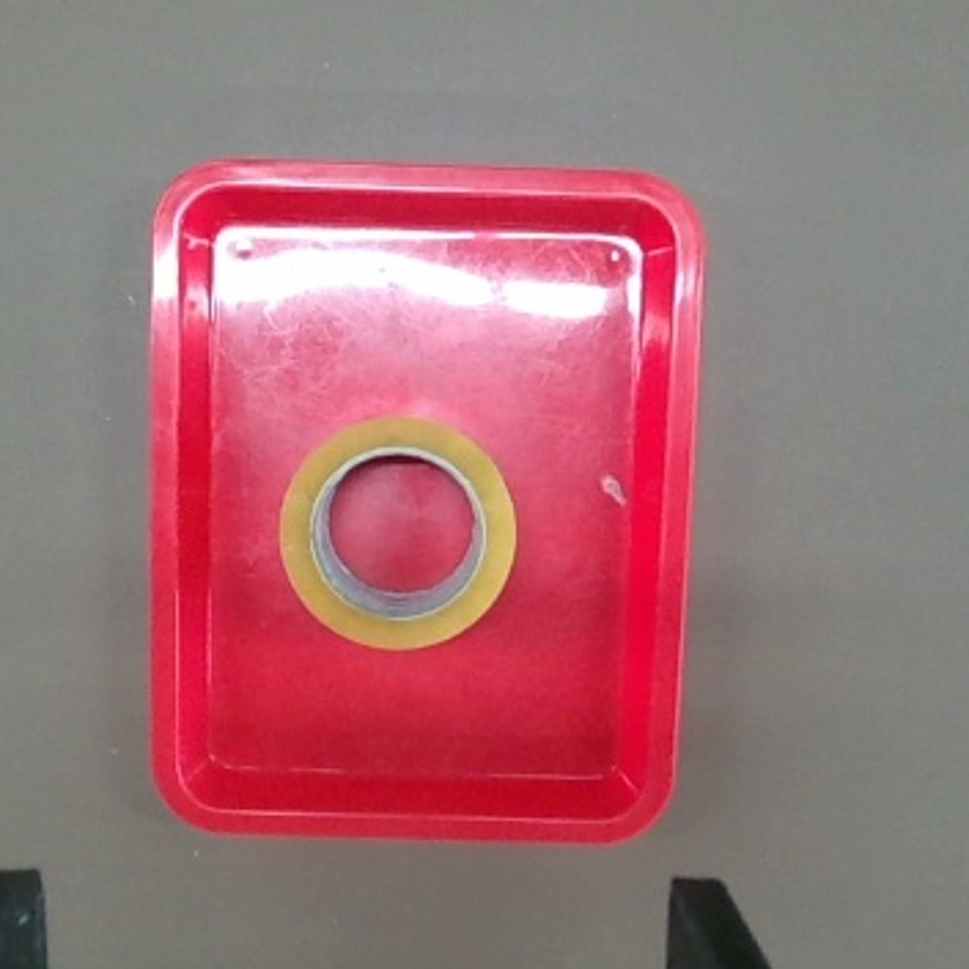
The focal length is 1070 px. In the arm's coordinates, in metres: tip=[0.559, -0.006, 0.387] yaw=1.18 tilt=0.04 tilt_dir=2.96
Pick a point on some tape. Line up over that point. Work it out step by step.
Tape: pixel (391, 621)
Going straight down, the gripper lands at: (416, 573)
Offset right in the picture ≈ -0.011 m
Offset up in the picture ≈ -0.016 m
Picture right, in the arm's axes = (cos(yaw), sin(yaw)) = (cos(1.18), sin(1.18)) = (0.381, 0.925)
Picture up, in the arm's axes = (-sin(yaw), cos(yaw)) = (-0.925, 0.381)
Move = offset right × picture right + offset up × picture up = -0.011 × (0.381, 0.925) + (-0.016) × (-0.925, 0.381) = (0.011, -0.016) m
Target = tip + move = (0.559, -0.006) + (0.011, -0.016) = (0.570, -0.022) m
Distance to move = √(0.011² + (-0.016)²) = 0.019 m
Lined up already (within 0.02 m)? 0.019 < 0.02, so yes
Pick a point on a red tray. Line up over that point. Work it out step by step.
Red tray: pixel (459, 322)
Going straight down, the gripper lands at: (416, 573)
Offset right in the picture ≈ 0.024 m
Offset up in the picture ≈ 0.128 m
Picture right, in the arm's axes = (cos(yaw), sin(yaw)) = (cos(1.18), sin(1.18)) = (0.381, 0.925)
Picture up, in the arm's axes = (-sin(yaw), cos(yaw)) = (-0.925, 0.381)
Move = offset right × picture right + offset up × picture up = 0.024 × (0.381, 0.925) + 0.128 × (-0.925, 0.381) = (-0.109, 0.071) m
Target = tip + move = (0.559, -0.006) + (-0.109, 0.071) = (0.450, 0.065) m
Distance to move = √((-0.109)² + 0.071²) = 0.130 m
Lined up already (within 0.02 m)? 0.130 ≥ 0.02, so no
